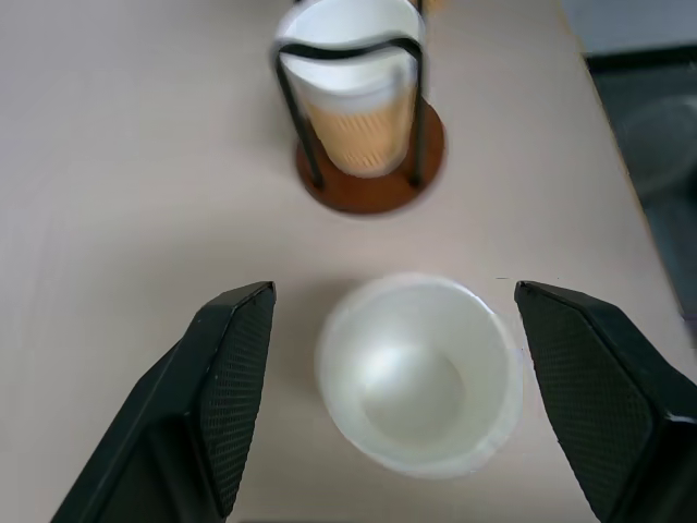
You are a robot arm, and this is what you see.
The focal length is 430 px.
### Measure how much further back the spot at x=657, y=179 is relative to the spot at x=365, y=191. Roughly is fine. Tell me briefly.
Something like 14cm.

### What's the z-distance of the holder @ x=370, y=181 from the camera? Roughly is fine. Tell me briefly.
28cm.

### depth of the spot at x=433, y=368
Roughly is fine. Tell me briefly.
23cm, roughly.

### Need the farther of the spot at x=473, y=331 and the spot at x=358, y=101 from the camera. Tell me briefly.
The spot at x=358, y=101 is further.

